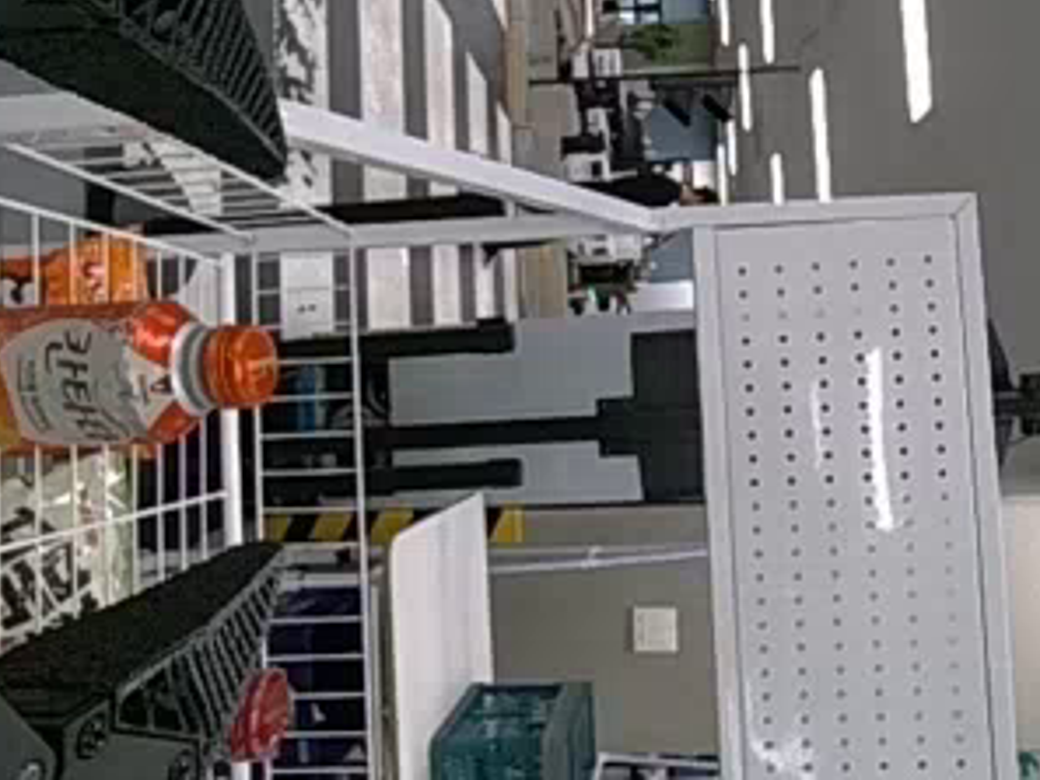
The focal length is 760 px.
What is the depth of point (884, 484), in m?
0.506
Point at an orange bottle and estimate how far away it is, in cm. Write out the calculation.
Location: (78, 372)
Edge pixels: (110, 307), (116, 447)
Span in pixels = √((116 − 110)² + (447 − 307)²) = 140 px
Actual span ≈ 6.1 cm
Depth = focal length × actual span / span in pixels = 760 × 6.1 / 140 = 33.1 cm
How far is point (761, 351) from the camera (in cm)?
51.5
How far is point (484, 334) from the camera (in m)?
1.052
